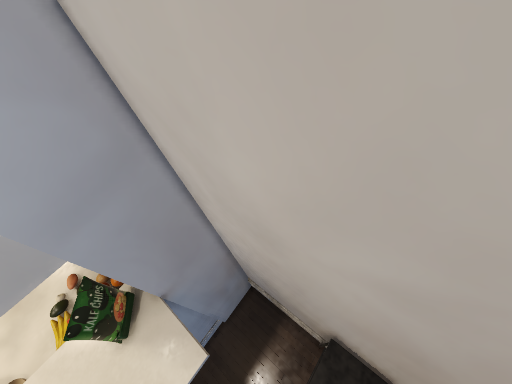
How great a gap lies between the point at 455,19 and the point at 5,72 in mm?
597

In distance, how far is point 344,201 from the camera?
0.255m

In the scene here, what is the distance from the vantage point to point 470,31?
0.336 ft

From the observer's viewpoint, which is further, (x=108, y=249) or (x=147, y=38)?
(x=108, y=249)

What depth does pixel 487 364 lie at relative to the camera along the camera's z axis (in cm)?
31.0

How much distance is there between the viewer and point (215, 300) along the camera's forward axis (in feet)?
4.672

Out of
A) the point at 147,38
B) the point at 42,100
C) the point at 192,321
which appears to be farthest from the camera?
the point at 192,321

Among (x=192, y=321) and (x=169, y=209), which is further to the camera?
(x=192, y=321)

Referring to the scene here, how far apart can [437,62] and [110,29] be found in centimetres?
42.3

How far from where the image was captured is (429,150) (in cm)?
15.3

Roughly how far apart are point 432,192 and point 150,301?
1094 mm

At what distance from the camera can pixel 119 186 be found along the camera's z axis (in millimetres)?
590

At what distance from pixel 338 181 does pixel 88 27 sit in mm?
490

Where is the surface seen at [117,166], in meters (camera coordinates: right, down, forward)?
(-0.374, -0.069, 0.563)

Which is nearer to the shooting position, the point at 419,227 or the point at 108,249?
the point at 419,227

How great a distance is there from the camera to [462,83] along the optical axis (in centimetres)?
11.7

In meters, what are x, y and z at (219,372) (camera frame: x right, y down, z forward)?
(-0.274, 1.356, 1.568)

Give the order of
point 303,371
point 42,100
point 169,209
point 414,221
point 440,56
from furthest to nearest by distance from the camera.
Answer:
point 303,371 > point 169,209 > point 42,100 > point 414,221 > point 440,56

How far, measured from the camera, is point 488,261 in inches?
7.34

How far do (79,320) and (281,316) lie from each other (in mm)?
1431

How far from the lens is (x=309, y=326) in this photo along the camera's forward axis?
1437 mm

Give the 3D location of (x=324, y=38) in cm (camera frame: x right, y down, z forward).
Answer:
(4.8, -10.6, 14.5)

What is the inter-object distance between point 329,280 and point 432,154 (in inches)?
16.53
